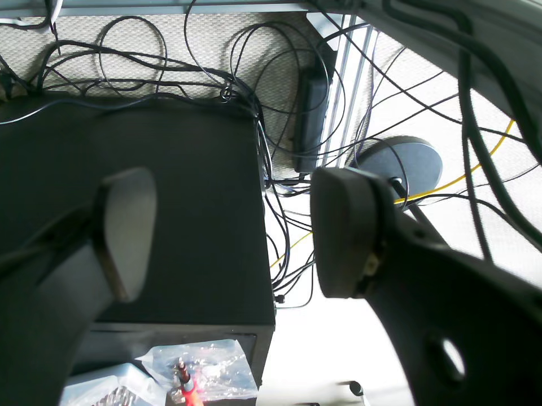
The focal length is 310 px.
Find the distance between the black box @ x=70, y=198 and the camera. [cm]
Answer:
36.0 centimeters or so.
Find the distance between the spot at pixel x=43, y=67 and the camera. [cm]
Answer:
54.3 centimeters or so.
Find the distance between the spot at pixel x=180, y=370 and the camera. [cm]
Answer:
29.9 centimeters or so.
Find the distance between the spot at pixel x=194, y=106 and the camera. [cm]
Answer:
58.7 centimeters or so.
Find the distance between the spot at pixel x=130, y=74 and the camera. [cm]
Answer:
57.8 centimeters or so.
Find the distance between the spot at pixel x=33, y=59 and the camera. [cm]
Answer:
53.5 centimeters or so.
